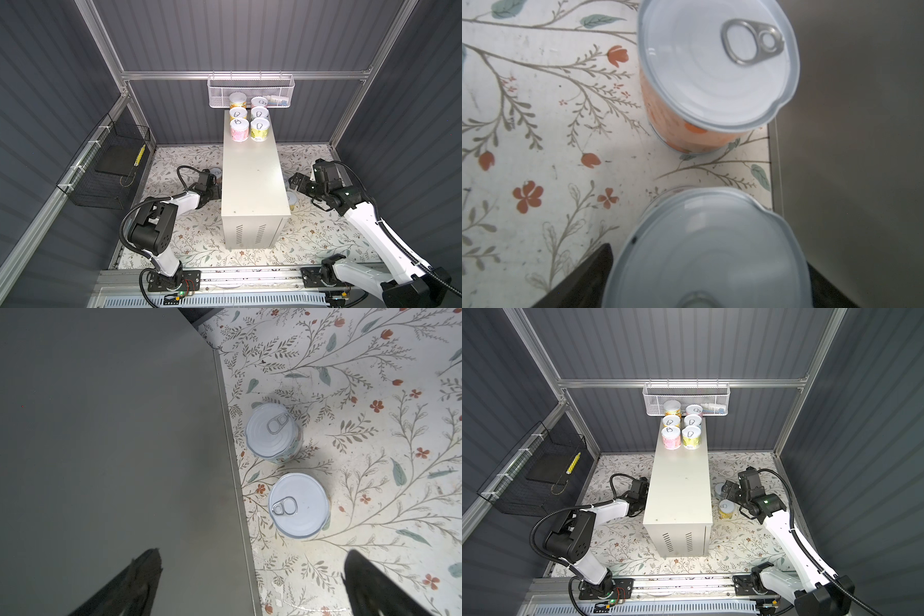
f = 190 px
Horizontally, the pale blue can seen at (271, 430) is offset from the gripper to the right.
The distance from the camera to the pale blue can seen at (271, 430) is 27.1 cm.
